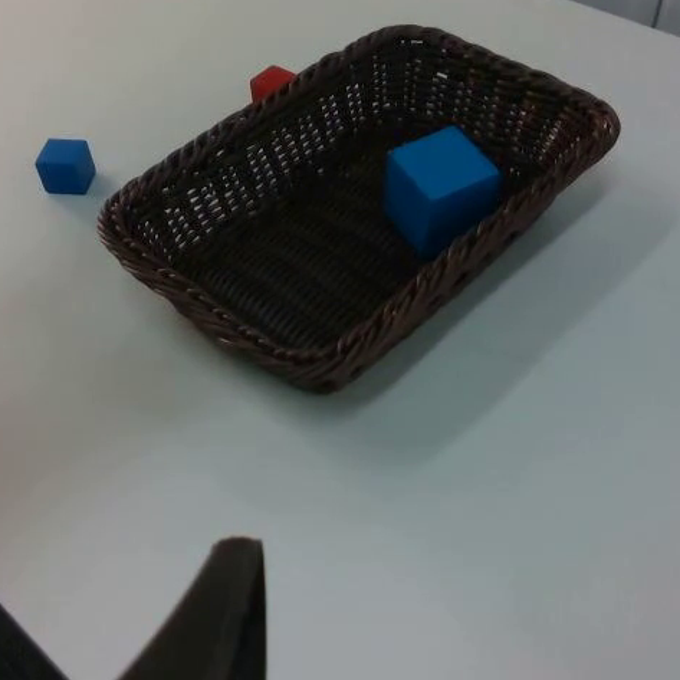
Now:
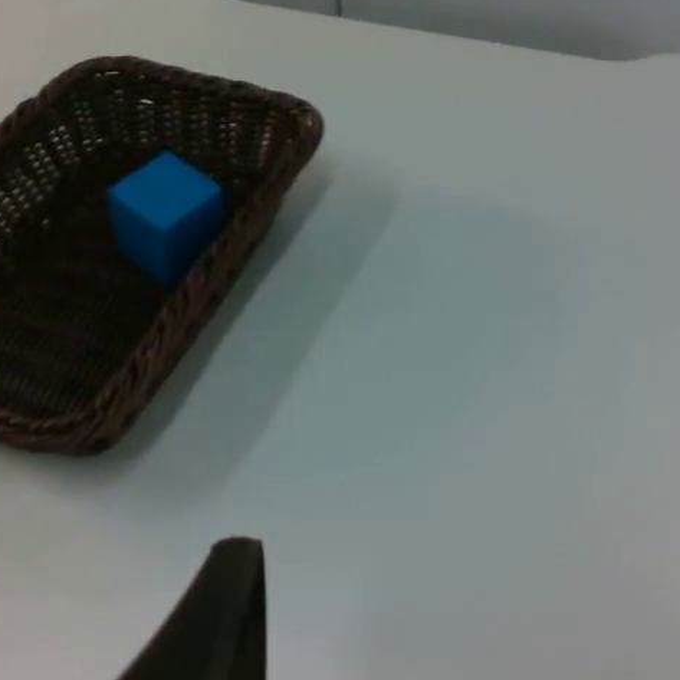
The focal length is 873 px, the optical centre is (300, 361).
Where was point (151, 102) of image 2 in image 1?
[446, 77]
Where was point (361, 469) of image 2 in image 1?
[573, 479]
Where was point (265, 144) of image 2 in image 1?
[551, 138]
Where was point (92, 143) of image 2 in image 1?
[380, 106]
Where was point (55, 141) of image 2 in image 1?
[347, 97]
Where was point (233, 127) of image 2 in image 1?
[522, 115]
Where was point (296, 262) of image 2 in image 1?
[552, 261]
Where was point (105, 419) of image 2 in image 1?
[342, 362]
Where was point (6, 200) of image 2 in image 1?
[292, 143]
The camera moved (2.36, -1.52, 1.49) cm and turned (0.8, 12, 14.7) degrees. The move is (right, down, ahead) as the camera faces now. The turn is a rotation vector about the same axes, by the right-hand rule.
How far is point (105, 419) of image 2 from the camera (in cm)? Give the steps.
In image 1: (342, 362)
Lens distortion: small
Without the rotation = (342, 362) rotated by (-0.8, -12, -14.7) degrees = (160, 387)
Shift in x = 160 - 105 = 55 px
Pixels from centre = 160 - 300 = -140 px
Depth = (focal length * move right - pixels from centre * move ahead) / shift = (873 * 2.36 - (-140) * 1.49) / 55 = (2060.28 - (-208.6)) / 55 = 2268.88 / 55 = 41.3 cm
